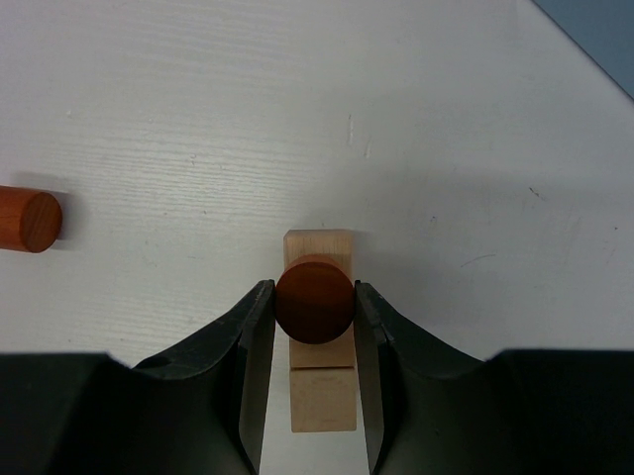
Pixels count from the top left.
What's the as-the-crow-flies distance from the spot at pixel 323,38 to the spot at pixel 54,236?
Options: 8 cm | 16 cm | 33 cm
16 cm
distance camera the spot at pixel 45,110
Options: 8 cm | 12 cm | 19 cm | 5 cm
19 cm
Work out how far the spot at pixel 323,38 is from the camera's viewpoint.
Options: 4 cm | 19 cm | 9 cm
19 cm
For this image, is the spot at pixel 570,240 less than 9 cm away from the camera?
Options: Yes | No
No
Estimate how far the spot at pixel 96,196 lies from the spot at pixel 237,253 in the physical scene.
Options: 8 cm | 4 cm
8 cm
What's the length of the vector from the spot at pixel 45,110 to the spot at pixel 582,37?
Options: 58 cm | 12 cm | 126 cm | 26 cm
26 cm
